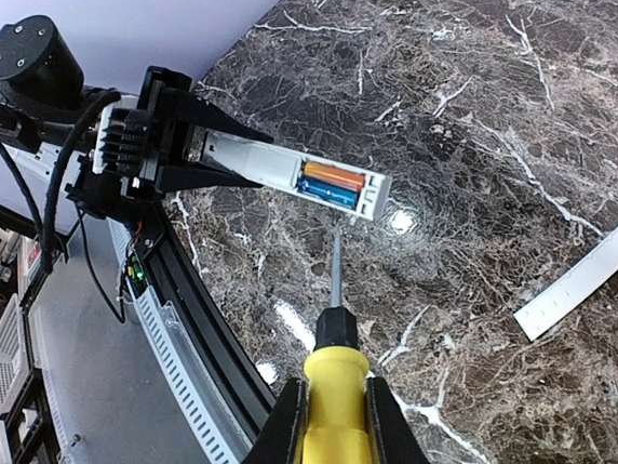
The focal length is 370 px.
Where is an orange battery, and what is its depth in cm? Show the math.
Location: (341, 177)
Edge pixels: (303, 167), (364, 184)
Apparent span = √((364 - 303)² + (184 - 167)²) = 63 px
Real span ≈ 4.3 cm
Depth = focal length · real span / apparent span = 370 · 4.3 / 63 = 25.3 cm
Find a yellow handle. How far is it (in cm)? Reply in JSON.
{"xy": [335, 369], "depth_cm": 9.3}
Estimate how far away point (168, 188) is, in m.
0.244
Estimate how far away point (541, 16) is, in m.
0.391
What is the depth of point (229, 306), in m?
0.422
